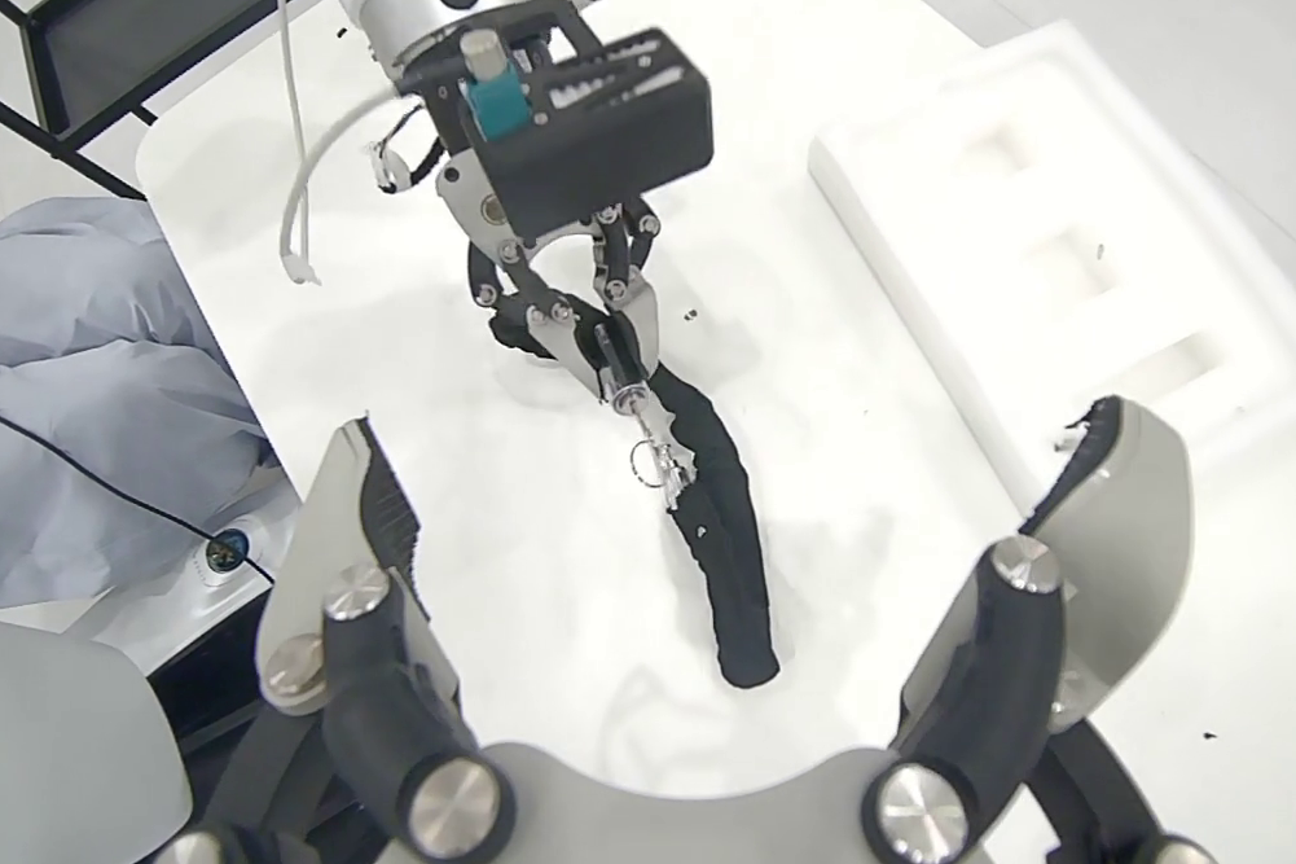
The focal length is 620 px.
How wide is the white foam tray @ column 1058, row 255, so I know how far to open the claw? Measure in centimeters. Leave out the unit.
22.1
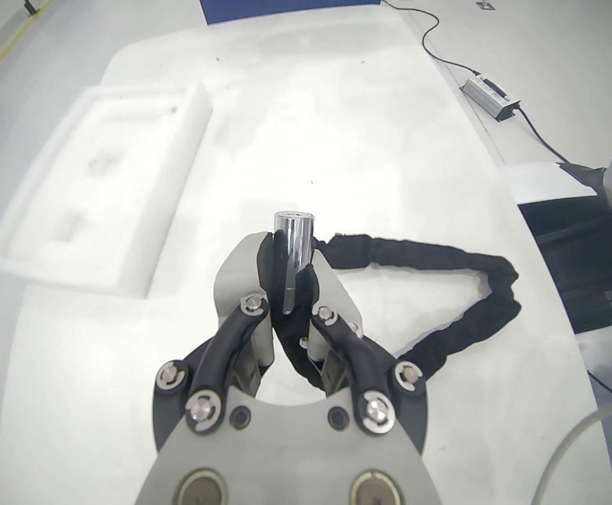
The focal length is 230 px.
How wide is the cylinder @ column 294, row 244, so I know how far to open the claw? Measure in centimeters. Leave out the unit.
1.7
